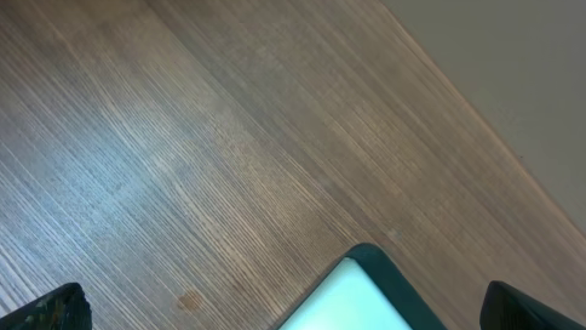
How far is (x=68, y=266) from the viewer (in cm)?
30.1

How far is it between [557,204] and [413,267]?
0.257m

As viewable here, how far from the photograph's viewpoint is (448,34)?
496mm

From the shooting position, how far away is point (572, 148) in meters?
0.471

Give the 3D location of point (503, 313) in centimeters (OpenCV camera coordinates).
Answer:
(4.6, 3.3, 8.7)

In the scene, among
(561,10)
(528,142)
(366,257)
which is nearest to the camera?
(366,257)

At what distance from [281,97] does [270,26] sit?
3.65 inches

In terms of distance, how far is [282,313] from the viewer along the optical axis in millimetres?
348

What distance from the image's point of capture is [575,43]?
16.01 inches

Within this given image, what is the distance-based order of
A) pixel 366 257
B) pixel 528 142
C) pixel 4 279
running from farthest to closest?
pixel 528 142, pixel 366 257, pixel 4 279

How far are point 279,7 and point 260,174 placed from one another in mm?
212

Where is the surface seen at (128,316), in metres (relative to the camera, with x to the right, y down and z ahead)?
(-0.129, 0.118, 0.304)

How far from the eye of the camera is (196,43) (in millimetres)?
410

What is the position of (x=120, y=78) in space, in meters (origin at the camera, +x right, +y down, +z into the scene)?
(-0.163, -0.082, 0.367)

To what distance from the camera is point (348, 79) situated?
46.8 cm

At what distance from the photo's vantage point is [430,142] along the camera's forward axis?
0.480 metres

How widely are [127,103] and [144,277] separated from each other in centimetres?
15.8

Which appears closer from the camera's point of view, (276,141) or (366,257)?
(366,257)

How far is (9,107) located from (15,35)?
7.1cm

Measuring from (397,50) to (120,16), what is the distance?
0.335m

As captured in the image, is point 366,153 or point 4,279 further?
point 366,153

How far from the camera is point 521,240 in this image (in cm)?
47.9

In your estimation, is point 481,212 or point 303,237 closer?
point 303,237
